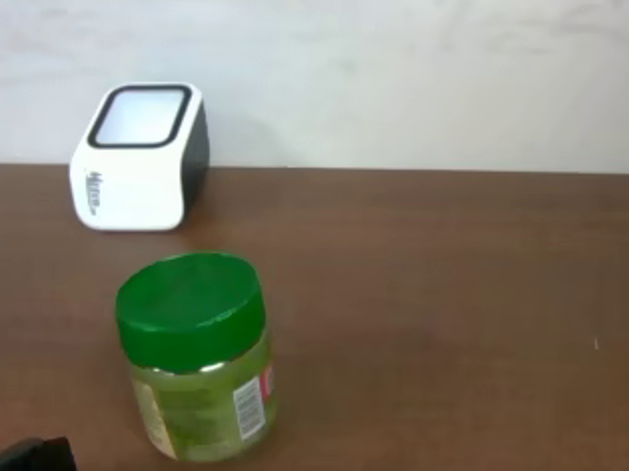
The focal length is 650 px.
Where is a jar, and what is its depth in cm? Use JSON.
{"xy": [190, 302], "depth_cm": 28.9}
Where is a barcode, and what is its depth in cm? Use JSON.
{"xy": [248, 398], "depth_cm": 30.4}
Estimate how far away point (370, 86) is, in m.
0.594
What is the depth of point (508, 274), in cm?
46.3
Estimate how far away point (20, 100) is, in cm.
63.3
